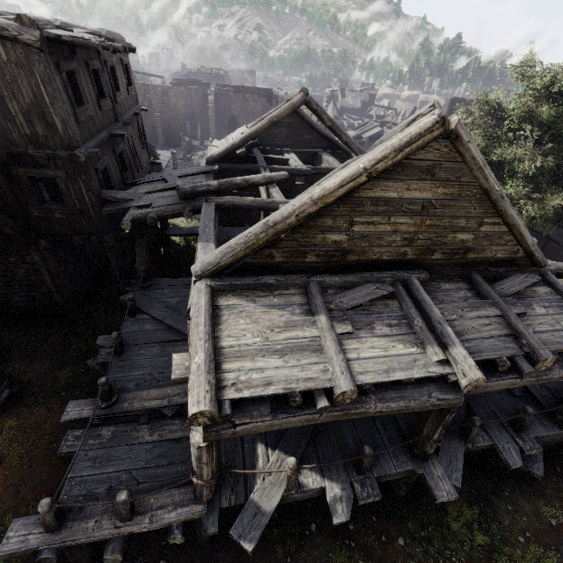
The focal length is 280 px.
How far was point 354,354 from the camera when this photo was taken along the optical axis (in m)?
4.92

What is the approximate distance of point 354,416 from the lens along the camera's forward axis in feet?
15.7

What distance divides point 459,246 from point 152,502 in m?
8.08

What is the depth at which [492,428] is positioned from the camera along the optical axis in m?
6.86

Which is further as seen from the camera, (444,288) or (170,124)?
(170,124)

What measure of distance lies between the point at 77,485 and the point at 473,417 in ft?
26.8

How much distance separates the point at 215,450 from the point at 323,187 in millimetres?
4858

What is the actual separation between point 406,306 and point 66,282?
12.1 metres

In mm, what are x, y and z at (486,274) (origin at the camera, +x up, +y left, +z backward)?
(183, -5009, -6895)

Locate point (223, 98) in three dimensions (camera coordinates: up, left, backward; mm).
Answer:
(23891, 7541, -36844)

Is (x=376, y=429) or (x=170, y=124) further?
(x=170, y=124)

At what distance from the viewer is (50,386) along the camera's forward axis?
8.75 metres

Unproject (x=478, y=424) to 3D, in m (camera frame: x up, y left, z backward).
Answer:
(-3.12, -4.29, -6.14)

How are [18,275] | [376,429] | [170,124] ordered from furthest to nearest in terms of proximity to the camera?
[170,124]
[18,275]
[376,429]

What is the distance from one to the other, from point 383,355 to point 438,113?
415 cm

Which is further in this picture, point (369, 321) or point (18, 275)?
point (18, 275)

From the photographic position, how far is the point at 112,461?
572cm

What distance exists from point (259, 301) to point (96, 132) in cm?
917

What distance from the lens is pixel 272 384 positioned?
4398 mm

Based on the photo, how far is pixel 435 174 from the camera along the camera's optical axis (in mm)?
5238

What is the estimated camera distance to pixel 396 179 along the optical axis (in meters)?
5.16

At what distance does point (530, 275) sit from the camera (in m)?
6.83

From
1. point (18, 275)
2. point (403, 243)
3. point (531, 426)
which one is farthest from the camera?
point (18, 275)
